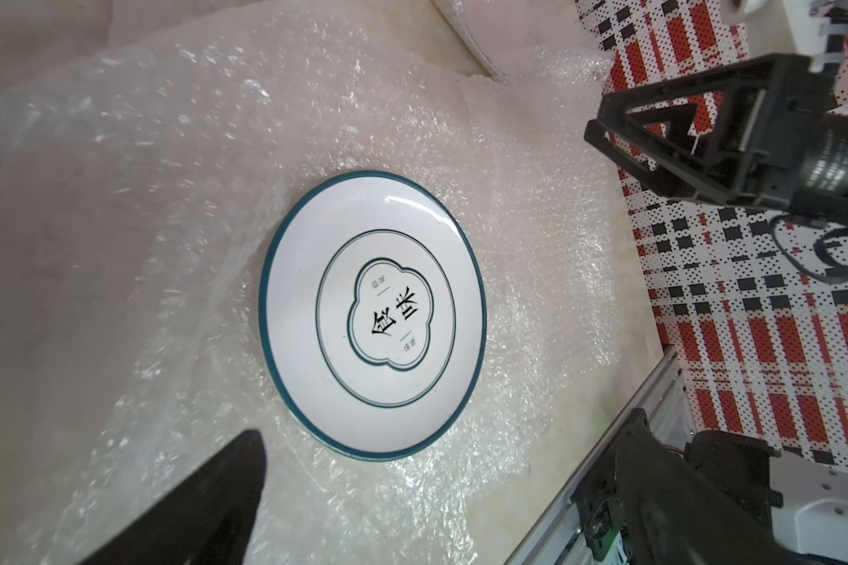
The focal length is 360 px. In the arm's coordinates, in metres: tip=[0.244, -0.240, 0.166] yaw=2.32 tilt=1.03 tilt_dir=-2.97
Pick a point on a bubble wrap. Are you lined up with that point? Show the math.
Bubble wrap: at (108, 187)
Where the gripper would land if lowered vertically: (255, 412)
Offset right in the picture ≈ -0.084 m
Offset up in the picture ≈ 0.100 m
Picture right, in the arm's axes = (cos(yaw), sin(yaw)) = (cos(2.32), sin(2.32)) = (-0.681, 0.732)
Picture up, in the arm's axes = (-sin(yaw), cos(yaw)) = (-0.732, -0.681)
Move = offset right * picture right + offset up * picture up = -0.084 * (-0.681, 0.732) + 0.100 * (-0.732, -0.681) = (-0.016, -0.130) m
Target = tip + move = (0.244, -0.240) + (-0.016, -0.130) = (0.228, -0.370) m
Distance to move = sqrt((-0.016)^2 + (-0.130)^2) = 0.131 m
Lined up (within 0.02 m)? 0.131 >= 0.02, so no
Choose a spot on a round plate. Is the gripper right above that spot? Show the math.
Round plate: at (371, 295)
Where the gripper would land if lowered vertically: (255, 412)
Offset right in the picture ≈ 0.068 m
Offset up in the picture ≈ 0.070 m
Picture right, in the arm's axes = (cos(yaw), sin(yaw)) = (cos(2.32), sin(2.32)) = (-0.681, 0.732)
Picture up, in the arm's axes = (-sin(yaw), cos(yaw)) = (-0.732, -0.681)
Move = offset right * picture right + offset up * picture up = 0.068 * (-0.681, 0.732) + 0.070 * (-0.732, -0.681) = (-0.098, 0.002) m
Target = tip + move = (0.244, -0.240) + (-0.098, 0.002) = (0.146, -0.238) m
Distance to move = sqrt((-0.098)^2 + 0.002^2) = 0.098 m
Lined up (within 0.02 m)? 0.098 >= 0.02, so no
